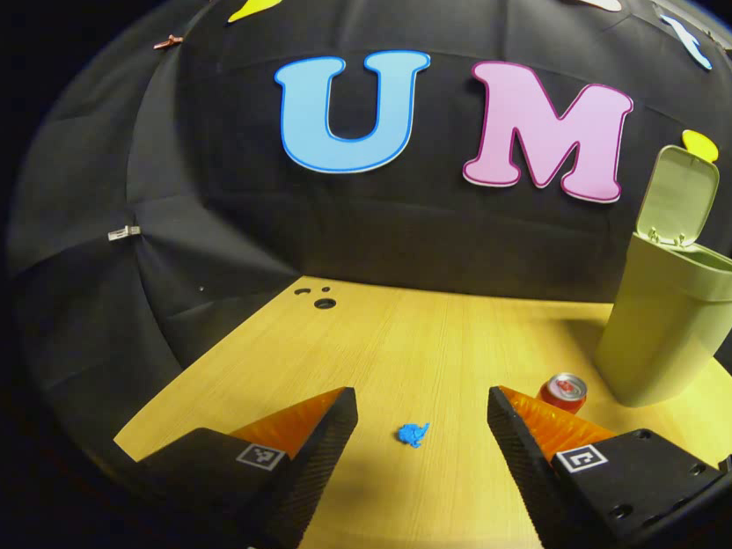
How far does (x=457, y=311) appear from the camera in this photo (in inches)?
24.26

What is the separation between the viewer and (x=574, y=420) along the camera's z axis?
0.083m

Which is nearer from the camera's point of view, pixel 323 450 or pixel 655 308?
pixel 323 450

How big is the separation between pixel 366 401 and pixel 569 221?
56.5 centimetres

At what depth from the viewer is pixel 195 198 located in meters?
0.655

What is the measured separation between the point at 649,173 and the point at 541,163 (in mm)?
270

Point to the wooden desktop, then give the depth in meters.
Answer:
[402, 339], 0.530 meters

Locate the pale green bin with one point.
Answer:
(670, 330)

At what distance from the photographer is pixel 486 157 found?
0.470 meters

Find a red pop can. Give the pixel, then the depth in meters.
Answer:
(563, 391), 0.241 meters

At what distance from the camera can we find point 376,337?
540mm

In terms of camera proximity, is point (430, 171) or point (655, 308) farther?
point (430, 171)

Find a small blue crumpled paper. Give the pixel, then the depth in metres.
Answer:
(413, 434), 0.314 metres

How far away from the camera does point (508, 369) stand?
422 millimetres

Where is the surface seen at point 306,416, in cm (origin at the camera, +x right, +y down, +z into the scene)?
(-3.1, 7.4, 11.5)

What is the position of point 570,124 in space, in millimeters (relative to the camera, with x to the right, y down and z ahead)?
(386, -344, 371)

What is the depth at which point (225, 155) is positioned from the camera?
0.600 m

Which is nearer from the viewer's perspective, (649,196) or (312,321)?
(649,196)

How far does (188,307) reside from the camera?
69.5cm

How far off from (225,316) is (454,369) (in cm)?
64.1

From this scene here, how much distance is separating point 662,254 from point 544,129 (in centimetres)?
35.4
